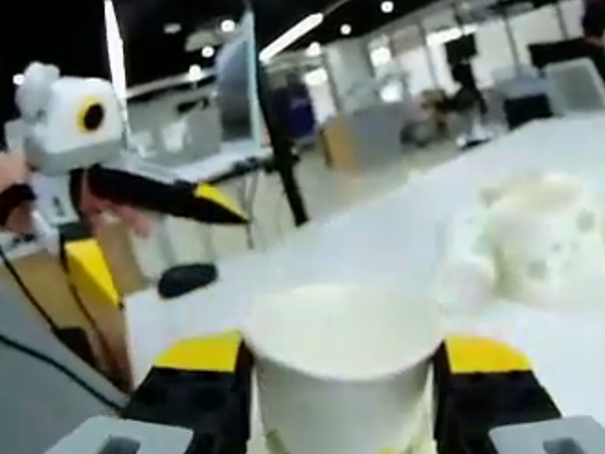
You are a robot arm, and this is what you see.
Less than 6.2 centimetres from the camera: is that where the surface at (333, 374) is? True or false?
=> False
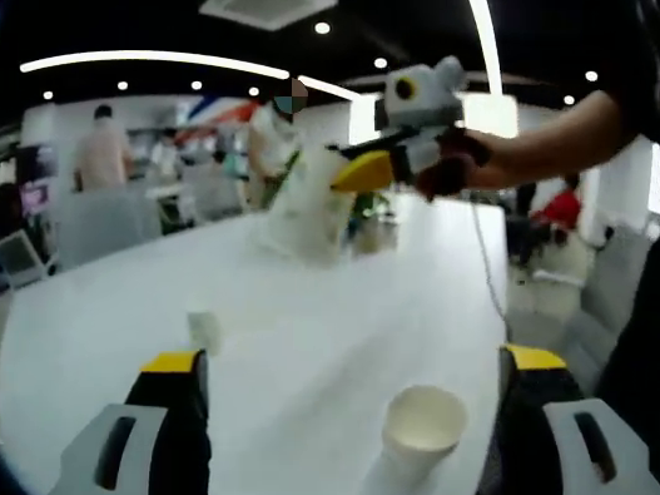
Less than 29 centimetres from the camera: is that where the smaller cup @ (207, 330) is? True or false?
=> False
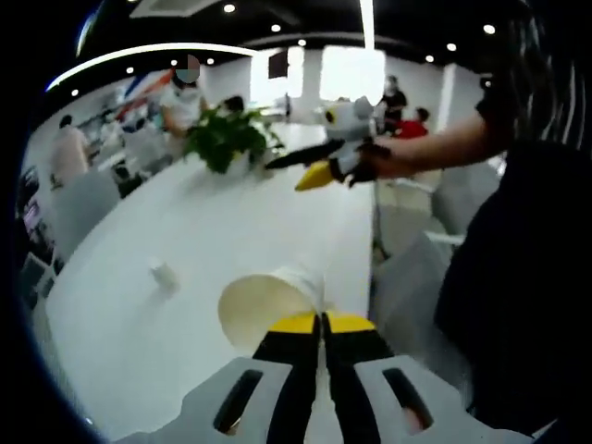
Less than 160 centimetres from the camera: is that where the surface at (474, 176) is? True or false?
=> True
